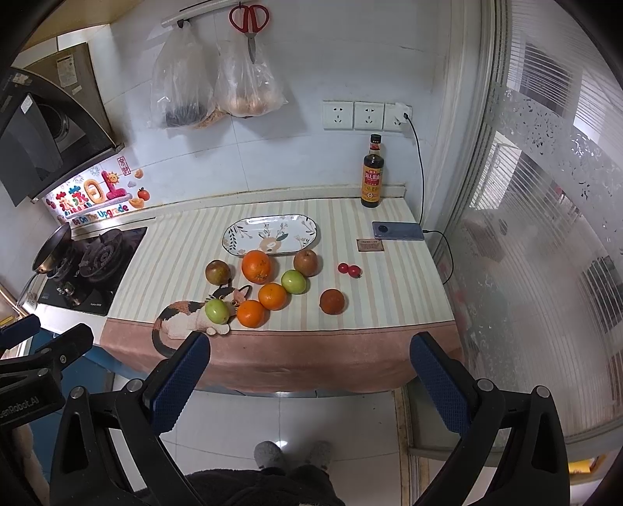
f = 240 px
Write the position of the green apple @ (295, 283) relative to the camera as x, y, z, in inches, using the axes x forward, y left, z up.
[21.7, 1.3, -1.7]

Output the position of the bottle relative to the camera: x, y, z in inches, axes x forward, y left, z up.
[25.5, -7.4, 11.9]

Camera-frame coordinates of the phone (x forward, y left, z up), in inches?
[27.1, -10.6, 4.0]

